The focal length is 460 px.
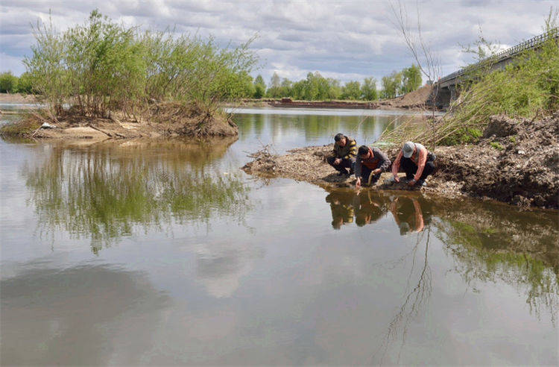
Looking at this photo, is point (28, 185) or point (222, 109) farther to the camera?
point (222, 109)

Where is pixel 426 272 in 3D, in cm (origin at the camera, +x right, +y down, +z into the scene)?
(187, 113, 584)

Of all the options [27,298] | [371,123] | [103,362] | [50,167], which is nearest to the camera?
[103,362]

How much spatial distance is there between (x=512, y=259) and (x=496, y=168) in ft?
14.3

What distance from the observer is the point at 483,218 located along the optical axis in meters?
8.45

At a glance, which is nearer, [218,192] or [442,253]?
[442,253]

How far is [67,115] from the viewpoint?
22594 millimetres

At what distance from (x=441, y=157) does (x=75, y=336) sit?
9.34m

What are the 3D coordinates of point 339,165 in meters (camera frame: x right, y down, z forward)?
(1.52, -0.44, 11.70)

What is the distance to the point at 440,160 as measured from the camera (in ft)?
36.8

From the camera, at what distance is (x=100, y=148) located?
1811 cm

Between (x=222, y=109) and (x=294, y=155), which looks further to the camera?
(x=222, y=109)

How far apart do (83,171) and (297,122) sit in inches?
1033

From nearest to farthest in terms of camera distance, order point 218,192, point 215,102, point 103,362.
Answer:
point 103,362
point 218,192
point 215,102

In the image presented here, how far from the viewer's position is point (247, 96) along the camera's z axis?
26.2 meters

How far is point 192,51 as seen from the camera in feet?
82.1

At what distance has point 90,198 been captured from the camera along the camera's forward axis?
30.2 feet

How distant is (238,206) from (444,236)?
153 inches

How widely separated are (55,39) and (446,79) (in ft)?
162

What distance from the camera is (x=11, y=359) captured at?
3.83 m

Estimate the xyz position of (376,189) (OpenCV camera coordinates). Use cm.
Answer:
(228, 13, 1082)

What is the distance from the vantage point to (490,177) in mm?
10023

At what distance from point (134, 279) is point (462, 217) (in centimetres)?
598
